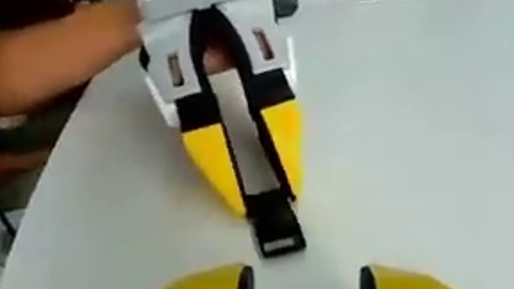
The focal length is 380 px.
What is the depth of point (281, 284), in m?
0.145
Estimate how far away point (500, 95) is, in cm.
29.2
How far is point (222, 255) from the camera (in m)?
0.162
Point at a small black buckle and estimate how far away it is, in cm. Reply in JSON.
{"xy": [279, 234], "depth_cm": 16.1}
